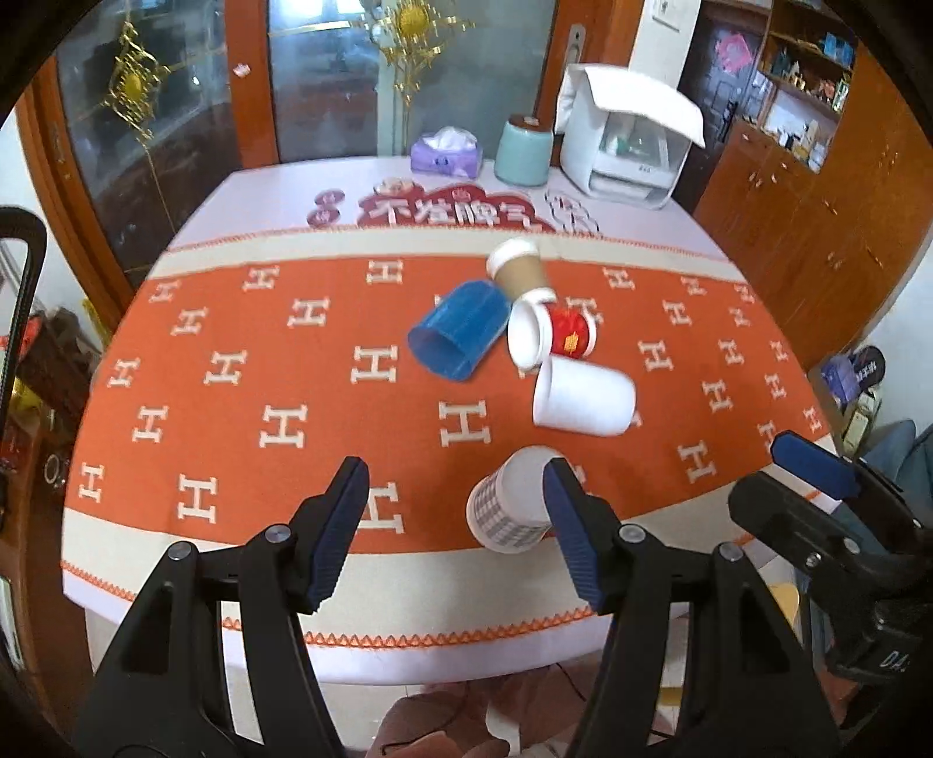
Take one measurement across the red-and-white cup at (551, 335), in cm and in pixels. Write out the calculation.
Actual span ≈ 10.1 cm
Edges: (507, 335), (596, 335)
Span in the image = 596 − 507 = 89 px
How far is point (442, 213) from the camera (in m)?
0.572
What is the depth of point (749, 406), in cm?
40.0
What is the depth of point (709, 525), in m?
0.297
